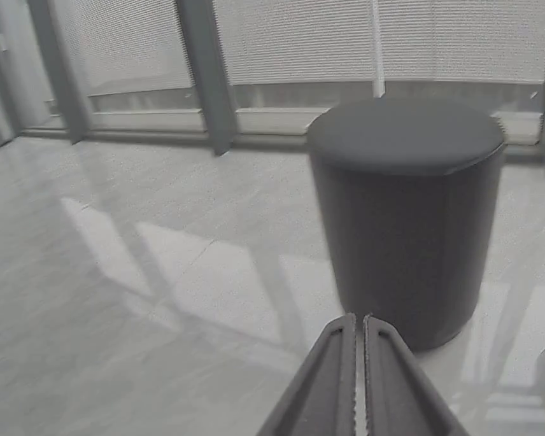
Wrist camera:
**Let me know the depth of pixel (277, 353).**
about 27.4 in

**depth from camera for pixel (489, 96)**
about 35.8 in

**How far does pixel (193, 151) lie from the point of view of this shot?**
about 63.0 in

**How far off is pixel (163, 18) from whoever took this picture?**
about 52.1 in

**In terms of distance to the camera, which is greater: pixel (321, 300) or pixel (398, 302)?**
pixel (321, 300)

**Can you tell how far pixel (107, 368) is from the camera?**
about 29.7 in

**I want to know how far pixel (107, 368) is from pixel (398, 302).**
about 26.6 in

